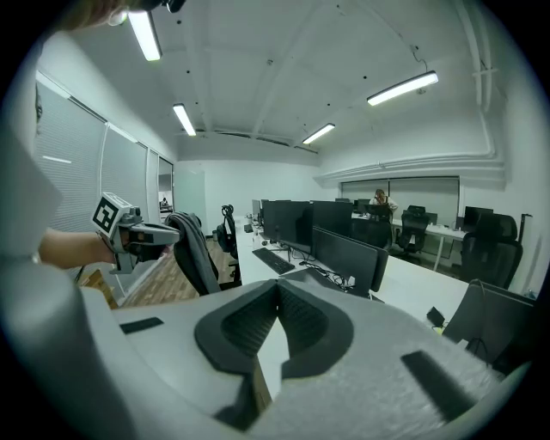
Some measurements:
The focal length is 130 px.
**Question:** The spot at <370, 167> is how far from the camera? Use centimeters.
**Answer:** Close to 276.4 cm.

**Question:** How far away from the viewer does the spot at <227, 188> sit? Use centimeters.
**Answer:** About 407.8 cm from the camera.

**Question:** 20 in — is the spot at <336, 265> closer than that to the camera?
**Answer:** Nope.

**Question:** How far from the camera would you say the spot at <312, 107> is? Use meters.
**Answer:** 2.642 m.

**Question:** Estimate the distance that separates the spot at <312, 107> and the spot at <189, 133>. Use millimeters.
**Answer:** About 3100 mm.

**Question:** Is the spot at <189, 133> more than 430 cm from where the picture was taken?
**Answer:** Nope.

